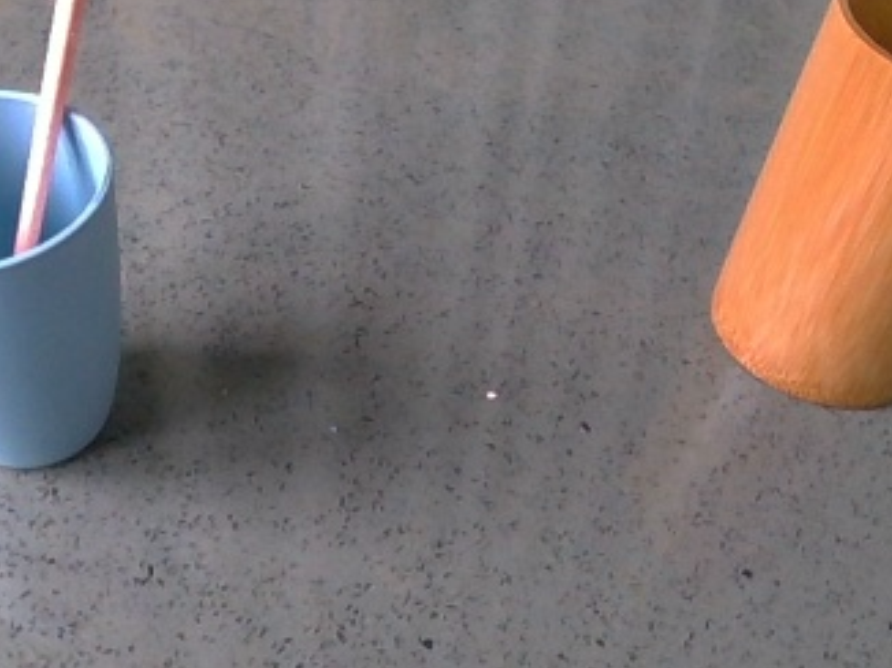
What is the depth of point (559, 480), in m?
0.37
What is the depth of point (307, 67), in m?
0.52
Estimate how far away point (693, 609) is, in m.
0.34
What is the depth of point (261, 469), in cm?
36.5
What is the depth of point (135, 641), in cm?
32.5
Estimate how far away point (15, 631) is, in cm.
32.8
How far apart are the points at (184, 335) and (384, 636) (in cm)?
14.3
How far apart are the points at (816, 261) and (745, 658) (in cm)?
13.0
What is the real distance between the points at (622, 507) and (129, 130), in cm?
27.3
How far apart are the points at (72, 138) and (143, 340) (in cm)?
9.8
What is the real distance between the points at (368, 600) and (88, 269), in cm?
13.4
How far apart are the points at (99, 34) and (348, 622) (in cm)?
33.7
